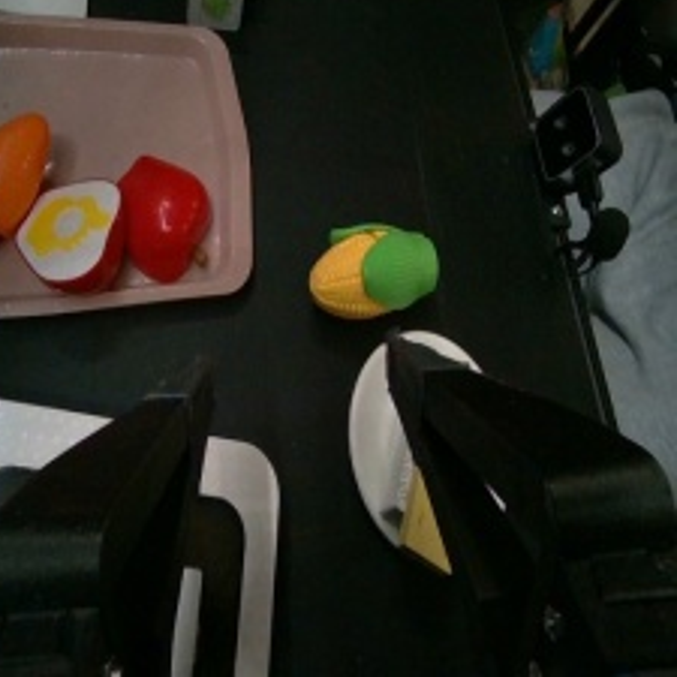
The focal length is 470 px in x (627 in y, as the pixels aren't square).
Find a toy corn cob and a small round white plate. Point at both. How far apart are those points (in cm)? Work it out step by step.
Toy corn cob: at (368, 272), depth ≈ 27.4 cm
Small round white plate: at (380, 458), depth ≈ 28.1 cm
Gap across the image ≈ 8.4 cm
Depth gap = 28.1 - 27.4 = 0.7 cm
Distance = √(gap across the image² + depth gap²) = √(8.4² + 0.7²) = 8.4 cm
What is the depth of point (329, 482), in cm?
28.4
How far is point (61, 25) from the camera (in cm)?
31.5
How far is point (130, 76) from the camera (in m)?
0.329
